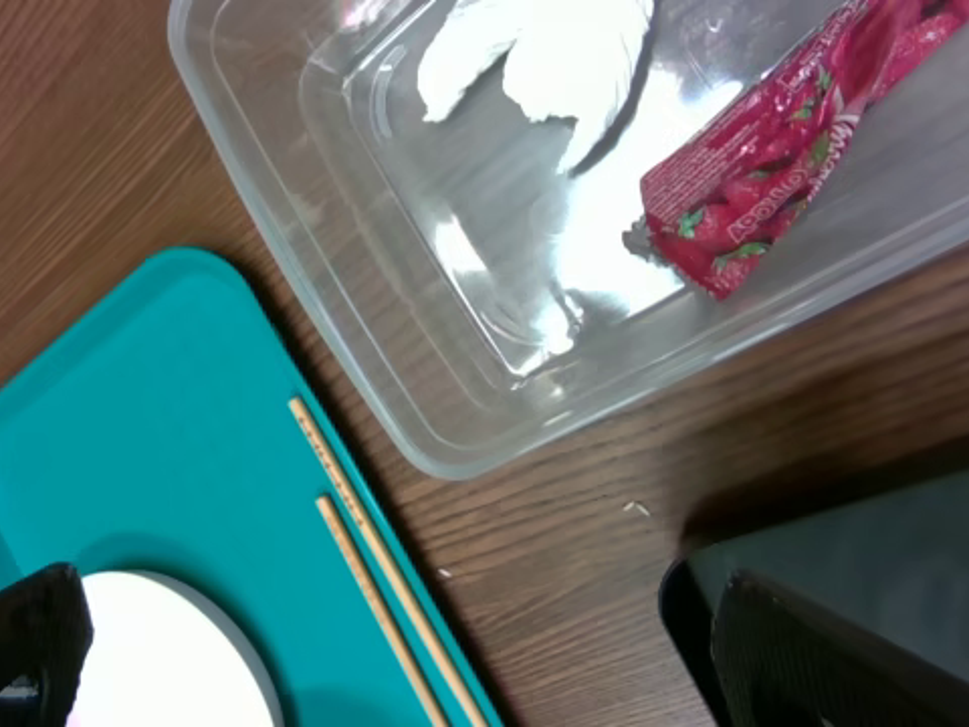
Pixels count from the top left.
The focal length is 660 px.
Operator: Looking at the image, how far left or right of the fingertips is the red wrapper (cm)? Reply in plain English.
Robot: Should be 10.9 cm to the right.
Operator: What's the depth to the wooden stick @ column 338, row 477 (cm)? Reply in plain English.
Robot: Roughly 33.2 cm.
Operator: Identify whether the wooden stick @ column 338, row 477 is left or right of the gripper in the image. Reply in plain English.
Robot: Left, that's it.
Operator: Looking down the gripper's axis, how far ahead of the tips is the red wrapper (cm)? Reply in plain English.
Robot: It's 14.9 cm.
